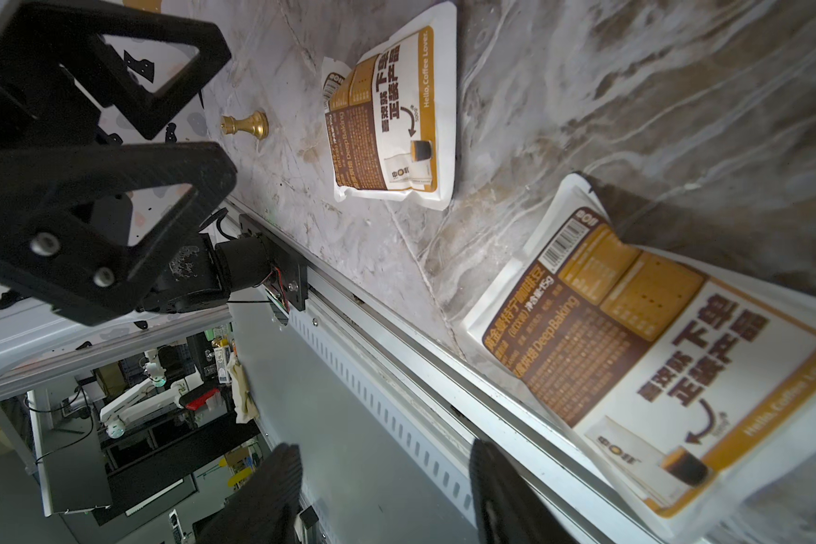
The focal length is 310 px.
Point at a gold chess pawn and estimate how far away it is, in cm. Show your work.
Pixel: (244, 125)
Opposite edges: (221, 125), (268, 125)
Size in pixels = 268 - 221 = 47 px
Actual size ≈ 5.0 cm
Distance = focal length · actual size / size in pixels = 310 · 5.0 / 47 = 33.0 cm
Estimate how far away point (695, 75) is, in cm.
10.8
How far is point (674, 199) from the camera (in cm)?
11.9
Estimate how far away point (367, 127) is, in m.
0.209
